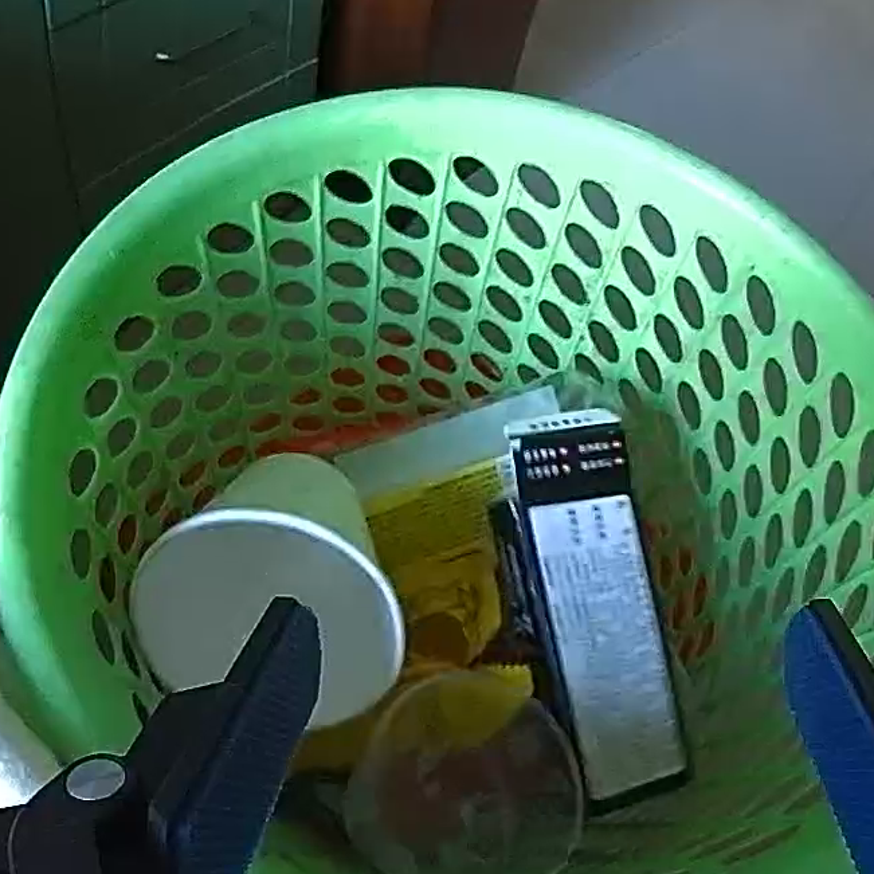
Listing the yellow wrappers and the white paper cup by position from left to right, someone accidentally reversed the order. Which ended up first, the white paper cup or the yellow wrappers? the yellow wrappers
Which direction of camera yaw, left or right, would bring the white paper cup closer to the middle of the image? left
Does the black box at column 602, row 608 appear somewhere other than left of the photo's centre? yes
